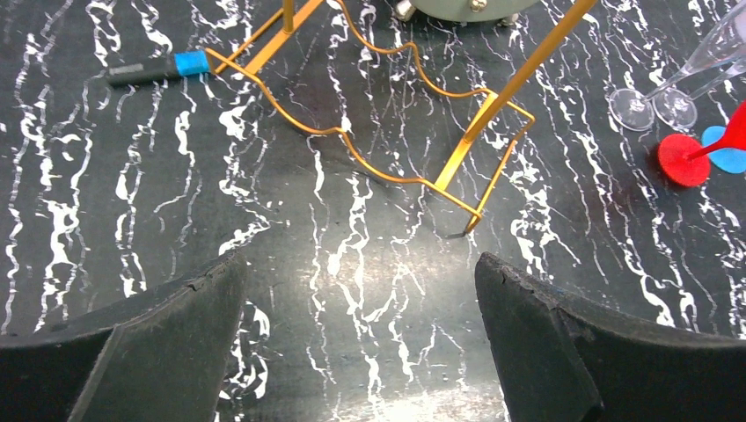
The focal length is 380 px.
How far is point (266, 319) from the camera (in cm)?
36.3
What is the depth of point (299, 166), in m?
0.42
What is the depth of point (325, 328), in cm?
37.0
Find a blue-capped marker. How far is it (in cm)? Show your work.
Pixel: (174, 66)
Endpoints: (107, 79), (207, 60)
Size in the image = √((207 - 107)² + (79 - 60)²) = 102 px
Physical size ≈ 10.5 cm
Depth = focal length · physical size / size in the image = 380 · 10.5 / 102 = 39.1 cm
